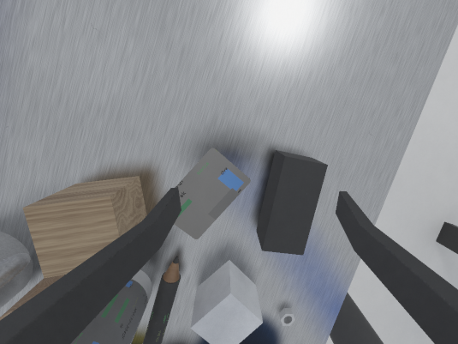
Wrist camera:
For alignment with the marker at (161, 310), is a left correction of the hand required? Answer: Yes
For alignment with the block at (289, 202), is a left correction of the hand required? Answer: No
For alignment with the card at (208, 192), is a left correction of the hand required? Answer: Yes
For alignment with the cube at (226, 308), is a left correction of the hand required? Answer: Yes
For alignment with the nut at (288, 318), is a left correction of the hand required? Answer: No
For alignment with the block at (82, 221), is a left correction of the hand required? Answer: Yes
